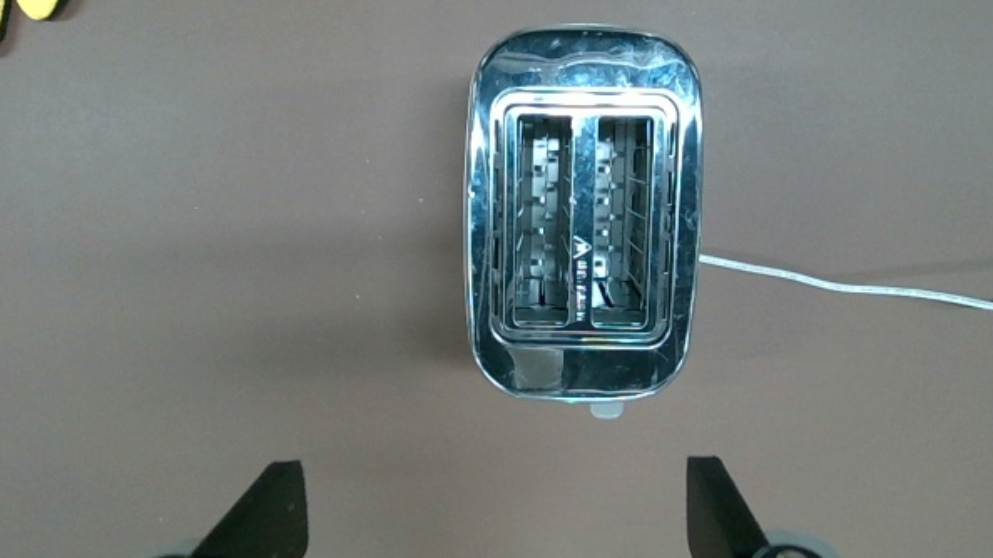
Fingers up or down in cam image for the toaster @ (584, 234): up
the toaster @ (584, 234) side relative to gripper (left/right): right
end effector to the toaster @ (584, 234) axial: 0.26 metres
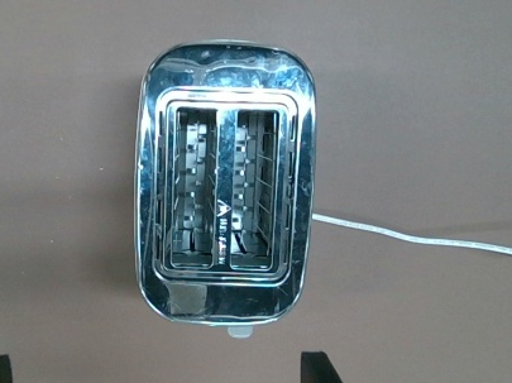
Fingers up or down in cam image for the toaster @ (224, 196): up
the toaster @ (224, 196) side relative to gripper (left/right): right
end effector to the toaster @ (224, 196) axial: 0.26 metres
